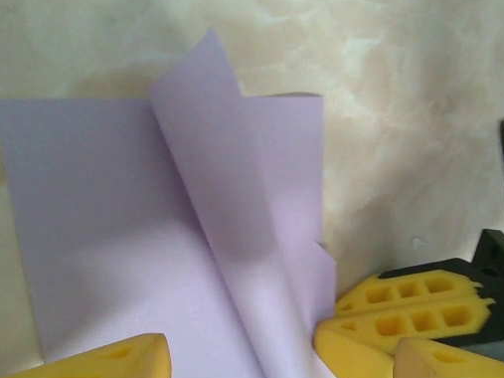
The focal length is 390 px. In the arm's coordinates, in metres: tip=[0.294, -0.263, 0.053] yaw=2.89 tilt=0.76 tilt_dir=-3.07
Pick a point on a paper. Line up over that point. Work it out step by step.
Paper: pixel (166, 270)
Going straight down, the gripper lands at: (197, 300)
Error right in the picture ≈ -0.010 m
Error up in the picture ≈ 0.013 m
Picture right, in the arm's axes = (cos(yaw), sin(yaw)) = (cos(2.89), sin(2.89)) = (-0.969, 0.249)
Picture up, in the arm's axes = (-sin(yaw), cos(yaw)) = (-0.249, -0.969)
Move = error right × picture right + error up × picture up = -0.010 × (-0.969, 0.249) + 0.013 × (-0.249, -0.969) = (0.006, -0.015) m
Goal = tip + move = (0.294, -0.263) + (0.006, -0.015) = (0.300, -0.278) m
Distance to move = √(0.006² + (-0.015)²) = 0.016 m
Lined up already (within 0.02 m)? 0.016 < 0.02, so yes
